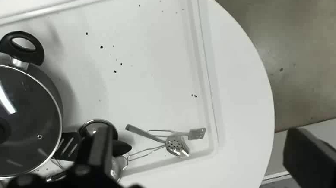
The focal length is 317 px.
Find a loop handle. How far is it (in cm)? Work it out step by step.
Pixel: (22, 46)
Edge pixels: (18, 60), (29, 33)
Span in pixels = √((29 - 18)² + (60 - 33)²) = 29 px
Actual span ≈ 5.4 cm
Depth = focal length × actual span / span in pixels = 317 × 5.4 / 29 = 59.0 cm
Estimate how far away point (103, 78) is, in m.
0.738
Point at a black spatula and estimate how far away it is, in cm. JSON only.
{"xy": [69, 146], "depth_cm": 73.7}
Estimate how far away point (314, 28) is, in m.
1.588
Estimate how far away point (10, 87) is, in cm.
67.2
